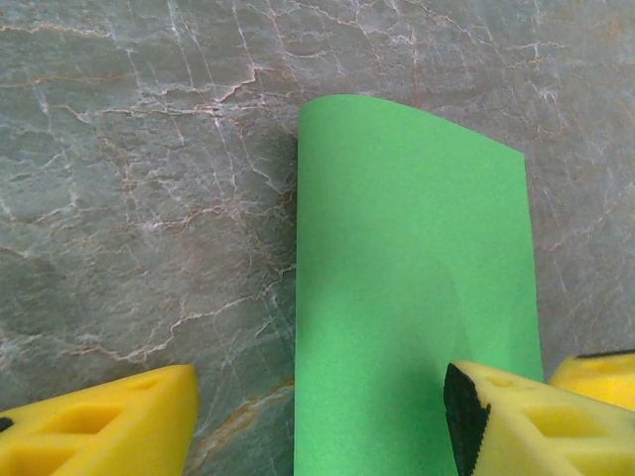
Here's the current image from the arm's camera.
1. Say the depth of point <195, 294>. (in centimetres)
10.4 centimetres.
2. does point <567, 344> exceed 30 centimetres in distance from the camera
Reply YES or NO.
NO.
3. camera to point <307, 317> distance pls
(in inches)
3.9 inches.
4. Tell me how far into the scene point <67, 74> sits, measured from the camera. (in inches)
3.7 inches.
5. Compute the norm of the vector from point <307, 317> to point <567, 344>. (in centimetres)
18.6 centimetres.
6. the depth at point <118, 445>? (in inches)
2.5 inches.
